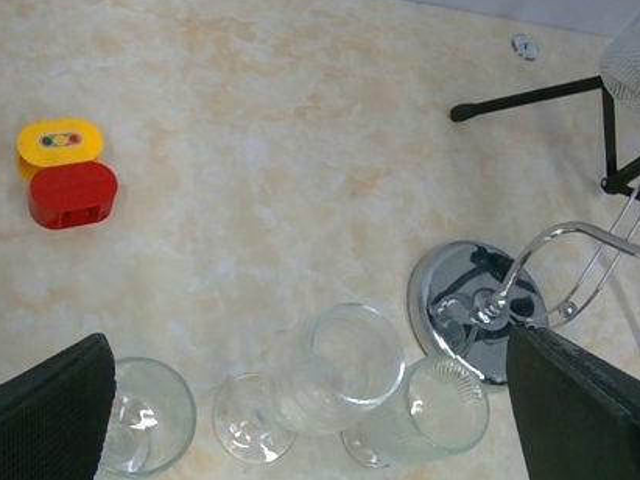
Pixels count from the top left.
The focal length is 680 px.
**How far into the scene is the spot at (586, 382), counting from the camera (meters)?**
Somewhere near 0.108 m.

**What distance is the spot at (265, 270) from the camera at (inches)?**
Approximately 22.6 in.

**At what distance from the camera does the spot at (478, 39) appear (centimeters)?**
Approximately 82.9 cm.

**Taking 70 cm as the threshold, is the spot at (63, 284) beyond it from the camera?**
no

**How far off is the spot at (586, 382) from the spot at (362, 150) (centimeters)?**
It's about 57.8 cm.

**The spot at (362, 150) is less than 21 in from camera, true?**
no

